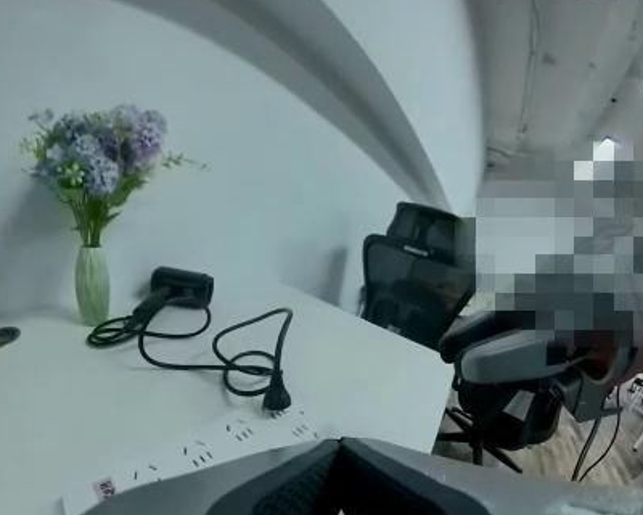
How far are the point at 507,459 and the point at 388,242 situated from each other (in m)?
1.34

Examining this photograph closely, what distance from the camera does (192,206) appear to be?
1.794 feet

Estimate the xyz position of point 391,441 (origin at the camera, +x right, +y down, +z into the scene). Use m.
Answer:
(0.080, 0.211, 0.221)

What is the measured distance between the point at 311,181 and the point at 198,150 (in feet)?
1.35

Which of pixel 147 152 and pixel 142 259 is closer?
pixel 147 152

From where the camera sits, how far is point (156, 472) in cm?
12.3

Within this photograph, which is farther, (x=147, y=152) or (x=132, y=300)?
(x=132, y=300)

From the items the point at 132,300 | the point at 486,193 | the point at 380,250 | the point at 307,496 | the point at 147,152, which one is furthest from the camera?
the point at 486,193

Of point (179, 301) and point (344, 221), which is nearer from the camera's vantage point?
point (179, 301)

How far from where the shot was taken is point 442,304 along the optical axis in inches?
36.47

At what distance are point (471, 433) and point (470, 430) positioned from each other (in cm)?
2.5

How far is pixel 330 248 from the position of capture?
1.06 meters

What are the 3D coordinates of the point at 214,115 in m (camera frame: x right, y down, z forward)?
(-0.249, -0.340, 0.535)

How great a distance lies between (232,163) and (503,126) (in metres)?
4.23

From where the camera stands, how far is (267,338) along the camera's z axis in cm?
42.2

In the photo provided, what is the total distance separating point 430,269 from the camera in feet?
3.09

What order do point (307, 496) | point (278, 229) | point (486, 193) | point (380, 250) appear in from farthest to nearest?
point (486, 193) > point (380, 250) > point (278, 229) > point (307, 496)

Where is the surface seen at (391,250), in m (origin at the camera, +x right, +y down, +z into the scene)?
(0.305, -0.037, 1.047)

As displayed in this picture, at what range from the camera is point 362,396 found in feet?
0.99

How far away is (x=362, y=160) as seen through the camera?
1.09 m

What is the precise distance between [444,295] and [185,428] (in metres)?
0.98

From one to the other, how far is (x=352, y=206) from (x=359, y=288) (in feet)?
1.62

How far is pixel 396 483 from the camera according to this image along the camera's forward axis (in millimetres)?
49
